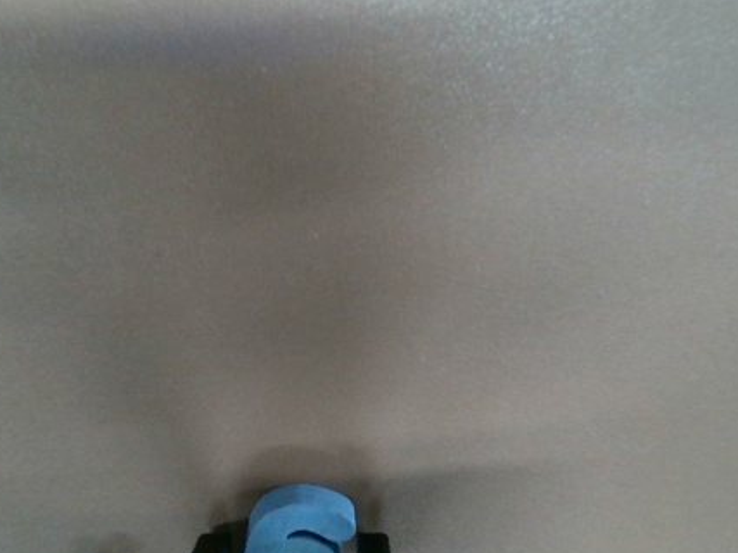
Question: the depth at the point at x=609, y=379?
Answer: 0.145 m from the camera.

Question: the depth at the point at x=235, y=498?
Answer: 0.148 m from the camera.

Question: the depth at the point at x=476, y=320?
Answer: 0.139 m from the camera.

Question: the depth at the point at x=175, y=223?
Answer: 0.128 m from the camera.

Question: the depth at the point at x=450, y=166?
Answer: 0.129 m from the camera.

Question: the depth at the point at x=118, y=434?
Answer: 0.141 m from the camera.

